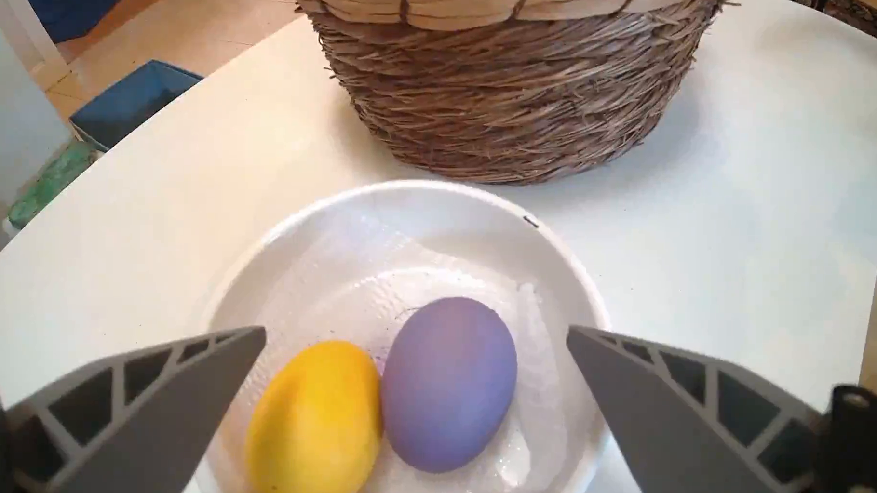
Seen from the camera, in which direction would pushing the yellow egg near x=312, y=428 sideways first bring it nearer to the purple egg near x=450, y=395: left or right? right
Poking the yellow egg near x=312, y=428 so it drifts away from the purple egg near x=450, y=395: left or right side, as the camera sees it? right
